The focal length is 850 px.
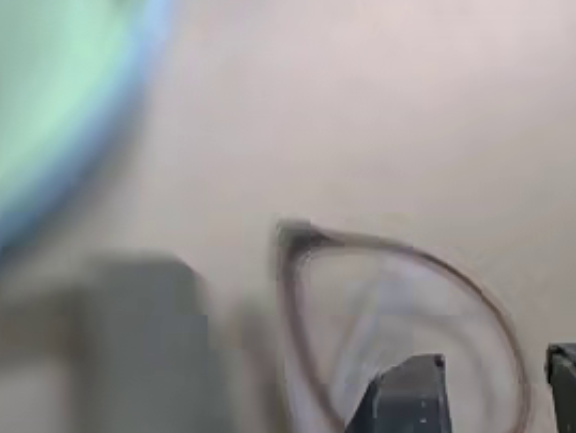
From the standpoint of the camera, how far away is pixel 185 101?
231 mm

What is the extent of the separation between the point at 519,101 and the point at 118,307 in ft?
0.380

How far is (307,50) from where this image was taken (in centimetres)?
23.7

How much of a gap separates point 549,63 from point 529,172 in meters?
0.038

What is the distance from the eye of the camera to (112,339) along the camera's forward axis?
0.162 m

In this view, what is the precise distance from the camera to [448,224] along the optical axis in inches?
7.80

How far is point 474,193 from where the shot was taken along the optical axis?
0.202 metres

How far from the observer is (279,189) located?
0.210m

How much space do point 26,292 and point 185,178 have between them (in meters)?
0.046

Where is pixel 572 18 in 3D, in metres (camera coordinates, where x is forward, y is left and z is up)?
(0.234, -0.080, 0.056)

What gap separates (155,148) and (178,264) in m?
0.058

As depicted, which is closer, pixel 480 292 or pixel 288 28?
pixel 480 292

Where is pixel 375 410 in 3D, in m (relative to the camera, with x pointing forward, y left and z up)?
(0.083, -0.009, -0.019)

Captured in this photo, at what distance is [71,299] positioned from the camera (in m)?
0.198

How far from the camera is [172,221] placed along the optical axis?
0.209m

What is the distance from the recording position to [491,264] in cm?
19.0

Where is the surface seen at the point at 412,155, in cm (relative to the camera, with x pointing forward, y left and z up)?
(21.2, -3.1, 1.5)

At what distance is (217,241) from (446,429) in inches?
5.13
